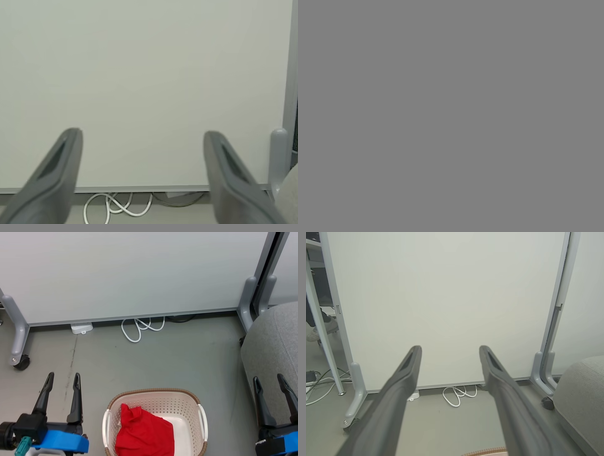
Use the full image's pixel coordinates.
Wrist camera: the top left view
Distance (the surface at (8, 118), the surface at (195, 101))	497 millimeters.
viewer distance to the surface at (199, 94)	748 millimeters.
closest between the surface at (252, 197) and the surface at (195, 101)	The surface at (252, 197).
